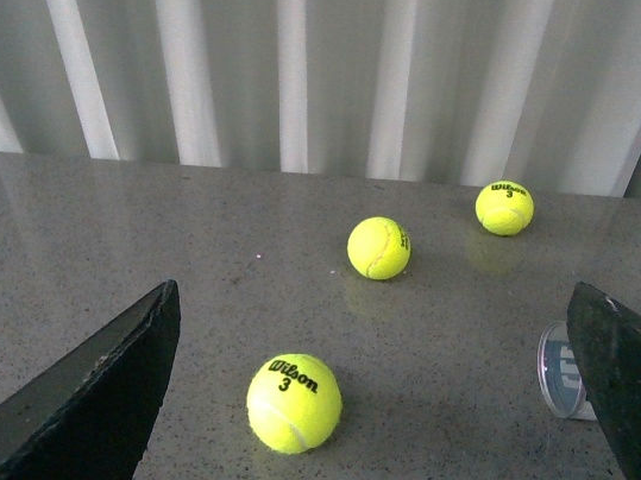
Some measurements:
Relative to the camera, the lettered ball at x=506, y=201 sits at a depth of 57.1 cm.
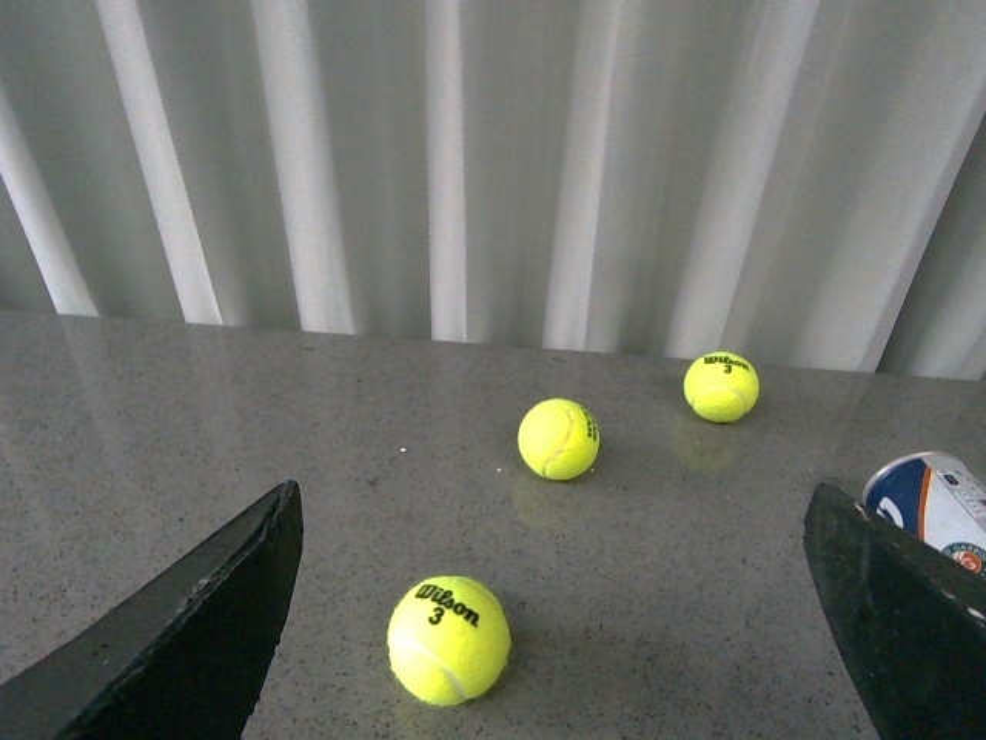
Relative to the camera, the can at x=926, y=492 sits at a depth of 36.1 cm.
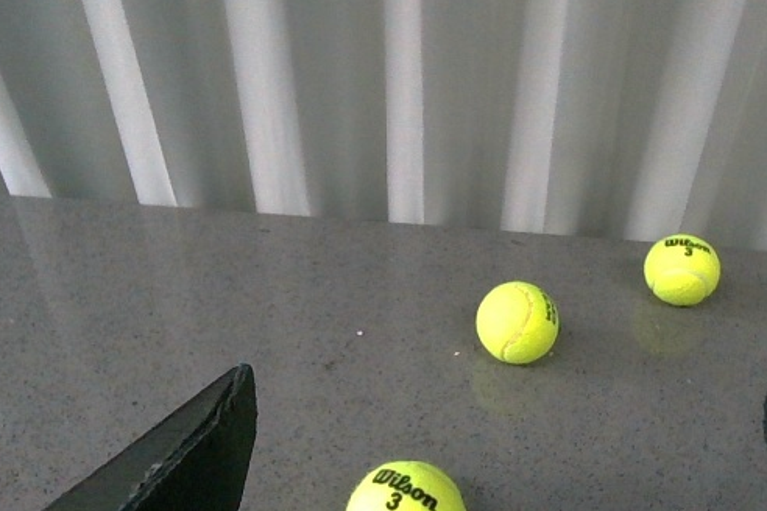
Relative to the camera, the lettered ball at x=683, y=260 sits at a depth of 57.1 cm.
